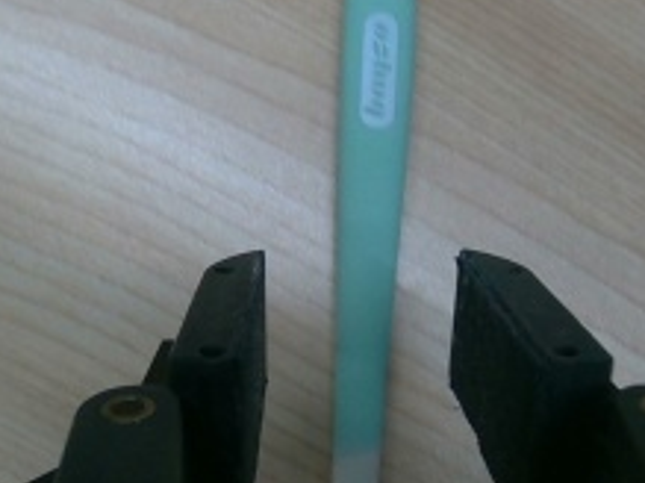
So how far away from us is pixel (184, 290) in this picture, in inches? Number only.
5.2
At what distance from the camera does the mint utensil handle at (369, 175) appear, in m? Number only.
0.133
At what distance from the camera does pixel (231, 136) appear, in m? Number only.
0.137
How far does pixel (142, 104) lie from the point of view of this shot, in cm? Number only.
13.6
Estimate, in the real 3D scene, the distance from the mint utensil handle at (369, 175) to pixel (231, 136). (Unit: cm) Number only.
3.1
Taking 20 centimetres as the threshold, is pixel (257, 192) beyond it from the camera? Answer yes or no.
No
